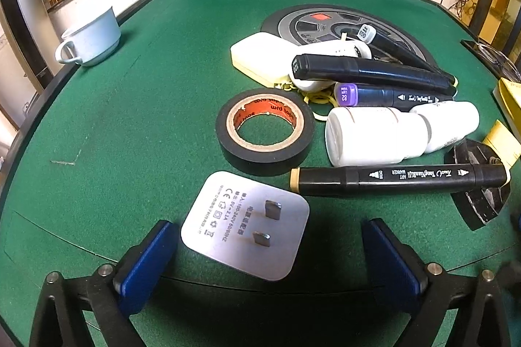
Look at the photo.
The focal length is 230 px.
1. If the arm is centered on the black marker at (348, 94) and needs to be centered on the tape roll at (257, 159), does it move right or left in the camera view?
Left
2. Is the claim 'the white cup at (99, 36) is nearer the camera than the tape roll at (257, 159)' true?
No
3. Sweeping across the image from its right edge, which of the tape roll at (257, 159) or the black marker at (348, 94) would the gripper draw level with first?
The black marker
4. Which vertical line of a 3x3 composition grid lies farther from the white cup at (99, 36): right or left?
Right
